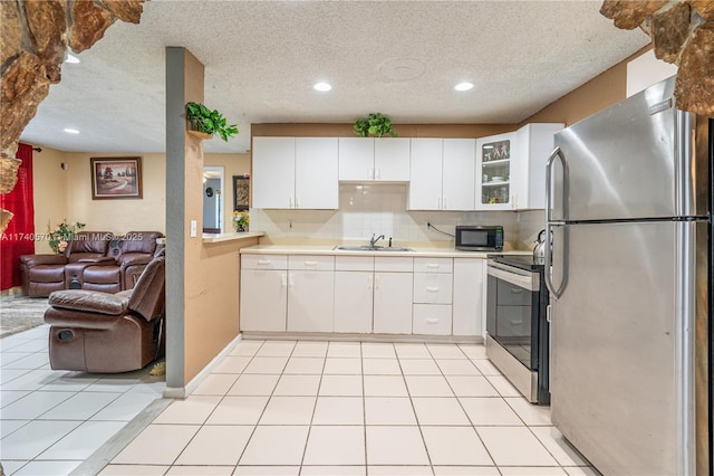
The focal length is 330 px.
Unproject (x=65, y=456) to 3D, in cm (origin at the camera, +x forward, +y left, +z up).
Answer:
(168, 149, -112)

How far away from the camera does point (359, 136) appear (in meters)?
3.66

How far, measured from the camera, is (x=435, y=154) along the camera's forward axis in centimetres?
368

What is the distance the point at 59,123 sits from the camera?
4121 mm

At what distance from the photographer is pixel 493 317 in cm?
297

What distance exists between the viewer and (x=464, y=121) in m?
3.69

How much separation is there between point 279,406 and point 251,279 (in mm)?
1489

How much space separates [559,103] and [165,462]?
3.96m

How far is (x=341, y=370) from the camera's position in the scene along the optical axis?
2.72 m

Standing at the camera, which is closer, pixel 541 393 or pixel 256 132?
pixel 541 393

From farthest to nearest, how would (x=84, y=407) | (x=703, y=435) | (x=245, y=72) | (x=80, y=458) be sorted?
(x=245, y=72), (x=84, y=407), (x=80, y=458), (x=703, y=435)

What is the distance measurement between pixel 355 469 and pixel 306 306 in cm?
188

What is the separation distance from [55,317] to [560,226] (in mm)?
3459

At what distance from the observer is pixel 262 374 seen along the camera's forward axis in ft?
8.62

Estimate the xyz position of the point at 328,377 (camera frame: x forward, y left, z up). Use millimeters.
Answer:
(2592, 225, -1097)

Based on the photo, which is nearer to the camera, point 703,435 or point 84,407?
point 703,435

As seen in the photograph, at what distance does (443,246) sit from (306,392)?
92.9 inches

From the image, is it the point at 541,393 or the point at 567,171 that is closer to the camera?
the point at 567,171

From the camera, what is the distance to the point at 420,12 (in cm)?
183

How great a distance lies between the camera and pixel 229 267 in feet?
10.0

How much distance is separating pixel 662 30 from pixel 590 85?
1.87 m

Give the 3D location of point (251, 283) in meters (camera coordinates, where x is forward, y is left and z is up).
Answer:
(3.36, 1.08, -0.46)

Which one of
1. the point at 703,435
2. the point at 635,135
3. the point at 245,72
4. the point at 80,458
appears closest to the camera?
the point at 703,435
